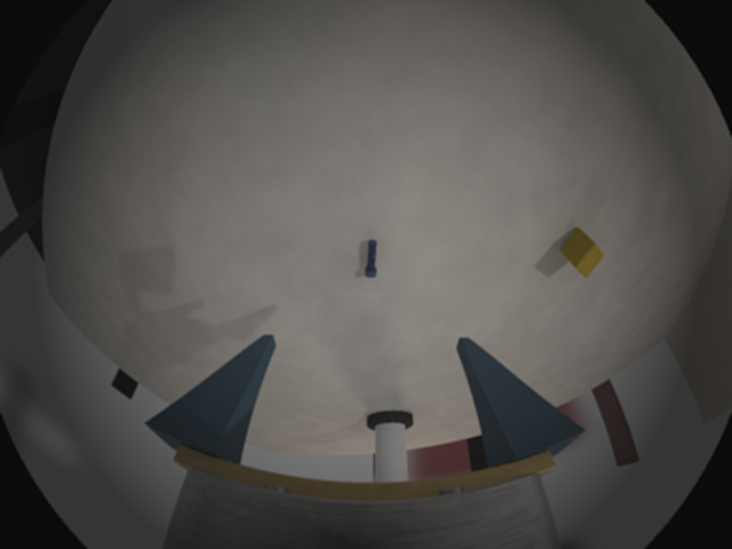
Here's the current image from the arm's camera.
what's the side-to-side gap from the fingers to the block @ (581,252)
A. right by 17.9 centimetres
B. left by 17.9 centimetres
A

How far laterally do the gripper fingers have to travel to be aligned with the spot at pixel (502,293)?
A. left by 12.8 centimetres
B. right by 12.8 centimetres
B

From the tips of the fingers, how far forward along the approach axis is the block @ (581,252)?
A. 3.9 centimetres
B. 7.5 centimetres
B

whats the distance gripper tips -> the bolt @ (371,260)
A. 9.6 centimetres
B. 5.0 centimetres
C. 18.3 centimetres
A

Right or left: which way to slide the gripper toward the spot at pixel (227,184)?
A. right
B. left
B

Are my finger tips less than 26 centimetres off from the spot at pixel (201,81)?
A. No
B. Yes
B

